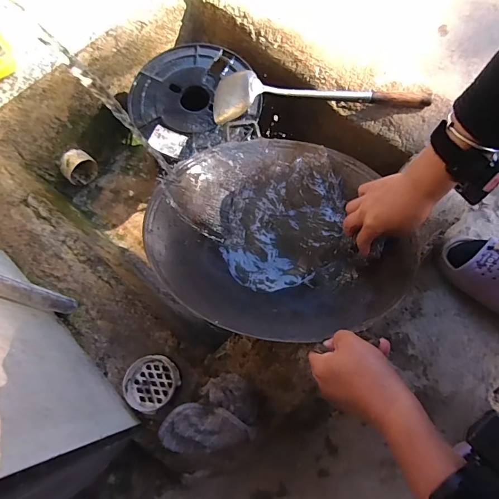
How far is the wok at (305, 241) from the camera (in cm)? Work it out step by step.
Edge pixels: (142, 239), (417, 239)
Physical size ≈ 41.5 cm
Size in the image = 417 − 142 = 275 px
Focal length ≈ 360 px
Distance = focal length × physical size / size in the image = 360 × 41.5 / 275 = 54.3 cm
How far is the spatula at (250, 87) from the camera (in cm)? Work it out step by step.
Edge pixels: (213, 115), (430, 97)
Physical size ≈ 42.5 cm
Size in the image = √((430 − 213)² + (115 − 97)²) = 218 px
Distance = focal length × physical size / size in the image = 360 × 42.5 / 218 = 70.2 cm
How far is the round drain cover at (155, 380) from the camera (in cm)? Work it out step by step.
Edge pixels: (121, 384), (180, 384)
Physical size ≈ 8.5 cm
Size in the image = 180 − 121 = 59 px
Distance = focal length × physical size / size in the image = 360 × 8.5 / 59 = 51.9 cm
